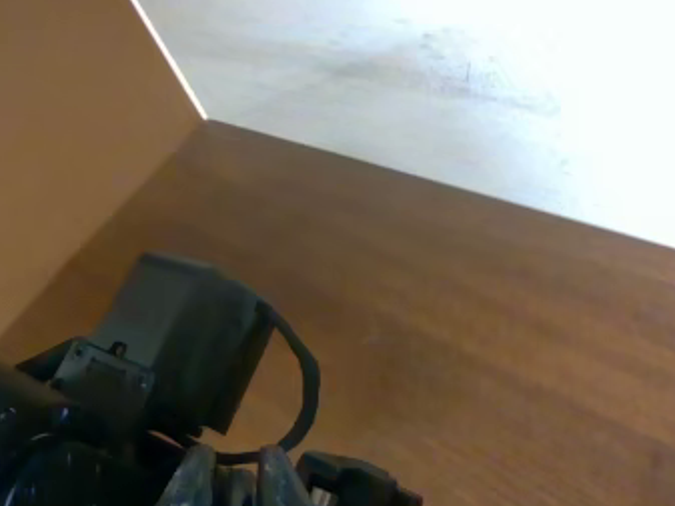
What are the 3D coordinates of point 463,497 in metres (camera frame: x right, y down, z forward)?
(0.084, 0.168, 0.463)

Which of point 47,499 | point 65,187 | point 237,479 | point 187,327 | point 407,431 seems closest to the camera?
point 237,479

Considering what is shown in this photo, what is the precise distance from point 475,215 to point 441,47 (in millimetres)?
163

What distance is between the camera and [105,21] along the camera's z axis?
2.259 feet

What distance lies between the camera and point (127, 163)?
2.521 ft

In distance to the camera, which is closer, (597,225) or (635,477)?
(635,477)

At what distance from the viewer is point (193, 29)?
2.308ft

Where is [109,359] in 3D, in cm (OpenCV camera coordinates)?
(-8.5, 4.0, 23.2)

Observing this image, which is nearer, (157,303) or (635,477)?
(157,303)

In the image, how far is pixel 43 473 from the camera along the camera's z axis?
17.5 centimetres

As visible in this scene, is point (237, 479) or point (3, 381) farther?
point (3, 381)

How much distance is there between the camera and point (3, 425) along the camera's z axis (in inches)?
6.52

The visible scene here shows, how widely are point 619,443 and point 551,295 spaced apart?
12.5 cm

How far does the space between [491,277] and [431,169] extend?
13.3cm

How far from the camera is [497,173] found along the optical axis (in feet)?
1.949

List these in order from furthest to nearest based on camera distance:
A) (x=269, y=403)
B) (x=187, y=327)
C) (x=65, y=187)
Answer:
(x=65, y=187)
(x=269, y=403)
(x=187, y=327)

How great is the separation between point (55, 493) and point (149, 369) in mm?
59

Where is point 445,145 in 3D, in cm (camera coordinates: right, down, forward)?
(9.4, -9.7, 60.7)

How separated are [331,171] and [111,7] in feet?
0.999

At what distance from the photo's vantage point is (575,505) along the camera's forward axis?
44.3 centimetres

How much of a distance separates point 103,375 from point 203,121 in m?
0.662

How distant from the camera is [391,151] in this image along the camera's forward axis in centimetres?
66.0

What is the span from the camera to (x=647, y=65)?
434mm
